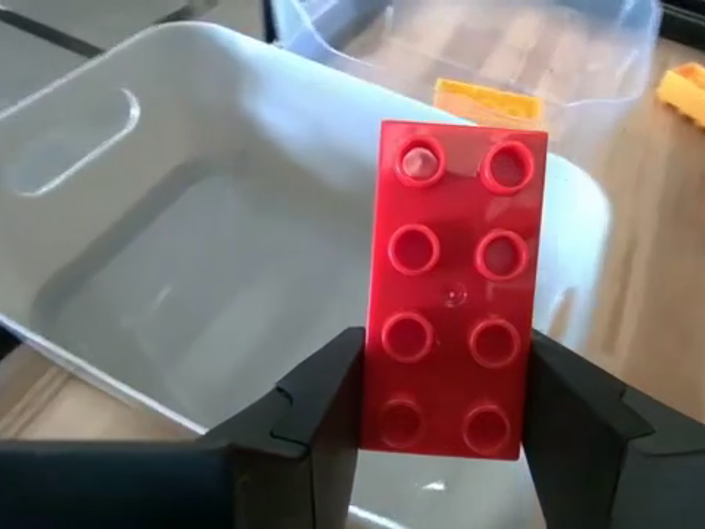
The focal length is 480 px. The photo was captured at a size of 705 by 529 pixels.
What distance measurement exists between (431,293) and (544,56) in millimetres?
337

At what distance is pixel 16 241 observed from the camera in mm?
178

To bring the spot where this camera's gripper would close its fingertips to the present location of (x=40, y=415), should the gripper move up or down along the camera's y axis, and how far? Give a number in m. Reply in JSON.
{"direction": "down", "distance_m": 0.036}

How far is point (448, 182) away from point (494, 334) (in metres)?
0.030

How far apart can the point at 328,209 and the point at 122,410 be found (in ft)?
0.407

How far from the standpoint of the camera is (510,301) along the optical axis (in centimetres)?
8.8

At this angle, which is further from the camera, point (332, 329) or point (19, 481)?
point (332, 329)

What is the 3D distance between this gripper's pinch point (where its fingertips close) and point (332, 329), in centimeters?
10.1

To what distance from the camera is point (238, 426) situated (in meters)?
0.064

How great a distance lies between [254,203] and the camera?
0.801ft

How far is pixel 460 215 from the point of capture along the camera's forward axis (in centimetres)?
8.9

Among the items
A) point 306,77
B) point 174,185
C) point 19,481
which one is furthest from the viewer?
point 174,185

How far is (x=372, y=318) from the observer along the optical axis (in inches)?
3.64

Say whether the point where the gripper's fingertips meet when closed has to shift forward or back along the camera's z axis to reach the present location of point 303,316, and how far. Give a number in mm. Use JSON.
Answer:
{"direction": "forward", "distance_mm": 101}

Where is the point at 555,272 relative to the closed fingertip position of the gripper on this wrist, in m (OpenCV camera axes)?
(0.060, -0.017, 0.073)

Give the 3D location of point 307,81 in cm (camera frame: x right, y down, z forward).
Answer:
(-1.8, -7.5, 19.7)

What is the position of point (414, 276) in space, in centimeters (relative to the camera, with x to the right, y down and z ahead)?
(1.2, 0.2, 9.1)

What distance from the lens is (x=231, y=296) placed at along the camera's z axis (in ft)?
0.703

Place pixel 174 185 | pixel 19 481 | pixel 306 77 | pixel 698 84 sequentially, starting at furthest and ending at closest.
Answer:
pixel 698 84, pixel 174 185, pixel 306 77, pixel 19 481

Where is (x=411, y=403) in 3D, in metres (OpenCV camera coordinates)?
(0.012, 0.027, 0.090)

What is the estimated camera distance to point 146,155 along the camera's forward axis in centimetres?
21.9

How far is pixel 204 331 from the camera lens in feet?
0.672

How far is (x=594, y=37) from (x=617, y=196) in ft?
0.630

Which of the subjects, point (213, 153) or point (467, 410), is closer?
point (467, 410)

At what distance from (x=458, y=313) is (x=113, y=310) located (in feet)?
0.550

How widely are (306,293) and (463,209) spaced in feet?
0.441

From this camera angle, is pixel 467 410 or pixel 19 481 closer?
pixel 19 481
